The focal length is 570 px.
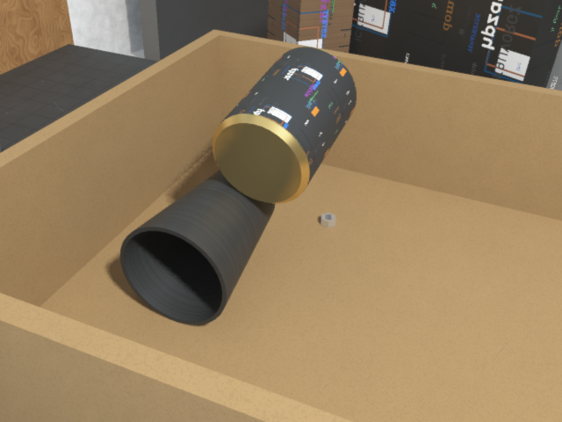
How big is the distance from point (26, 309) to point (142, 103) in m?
0.26

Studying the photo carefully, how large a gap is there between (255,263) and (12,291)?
17.8 centimetres

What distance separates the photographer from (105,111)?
0.43m

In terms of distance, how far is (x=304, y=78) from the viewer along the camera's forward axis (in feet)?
1.33

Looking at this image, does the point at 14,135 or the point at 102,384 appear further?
the point at 14,135

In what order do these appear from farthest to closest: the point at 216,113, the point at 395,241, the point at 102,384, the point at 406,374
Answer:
the point at 216,113 → the point at 395,241 → the point at 406,374 → the point at 102,384

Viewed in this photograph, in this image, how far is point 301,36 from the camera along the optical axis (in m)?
0.61

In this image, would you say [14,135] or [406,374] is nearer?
[406,374]

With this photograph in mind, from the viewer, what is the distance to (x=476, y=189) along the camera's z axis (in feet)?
1.81

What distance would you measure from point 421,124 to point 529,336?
8.58 inches

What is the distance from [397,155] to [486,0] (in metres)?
0.16

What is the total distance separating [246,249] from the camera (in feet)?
1.32

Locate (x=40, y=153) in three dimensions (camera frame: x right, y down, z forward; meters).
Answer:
(-0.157, -0.038, 0.374)

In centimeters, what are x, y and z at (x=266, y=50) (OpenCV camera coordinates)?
(-1.4, -15.6, 55.9)

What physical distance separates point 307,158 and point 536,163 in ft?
0.83

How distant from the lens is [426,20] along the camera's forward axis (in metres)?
0.56

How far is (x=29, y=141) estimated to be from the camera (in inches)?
14.70

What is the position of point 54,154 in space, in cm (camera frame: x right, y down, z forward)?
(-15.3, -3.8, 38.7)

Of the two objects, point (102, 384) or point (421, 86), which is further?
point (421, 86)

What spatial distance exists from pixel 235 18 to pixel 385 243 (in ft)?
2.33

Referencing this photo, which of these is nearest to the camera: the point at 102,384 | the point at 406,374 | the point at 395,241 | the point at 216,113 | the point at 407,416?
the point at 102,384

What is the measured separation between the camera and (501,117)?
50.7cm

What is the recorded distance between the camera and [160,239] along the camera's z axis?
0.43 metres
